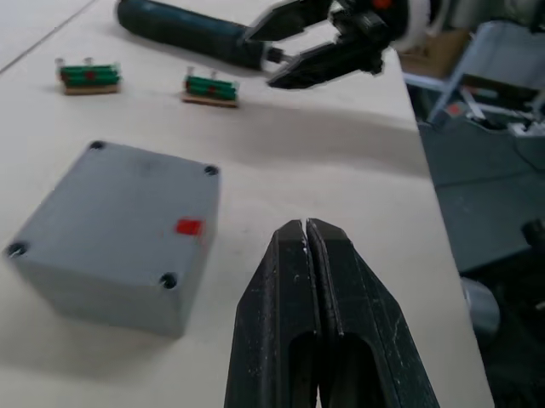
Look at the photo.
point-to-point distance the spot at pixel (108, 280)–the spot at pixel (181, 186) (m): 0.057
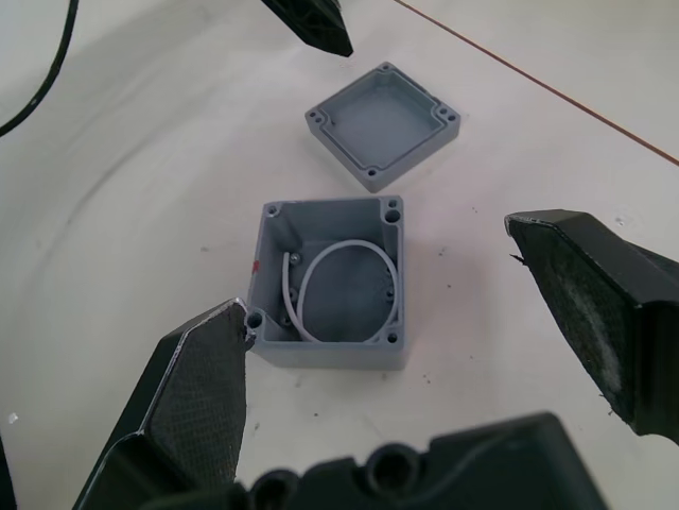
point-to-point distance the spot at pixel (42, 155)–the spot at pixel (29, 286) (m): 0.102
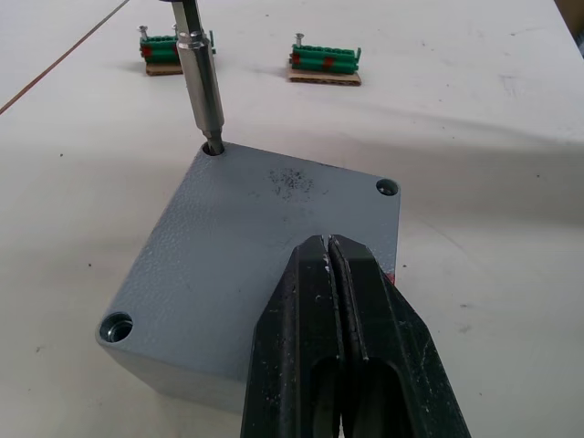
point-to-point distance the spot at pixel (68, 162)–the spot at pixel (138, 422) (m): 0.135
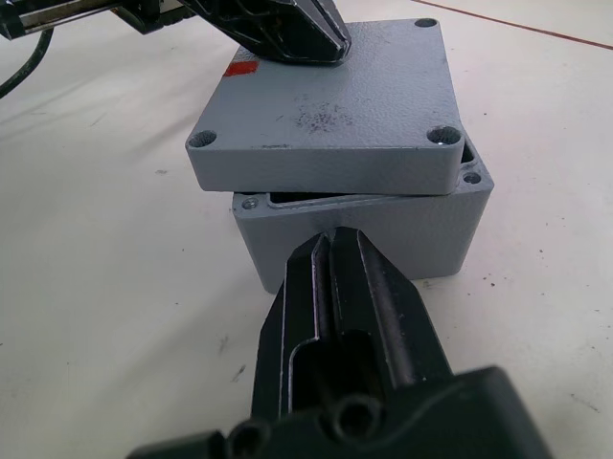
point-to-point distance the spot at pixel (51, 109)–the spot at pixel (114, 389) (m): 0.208
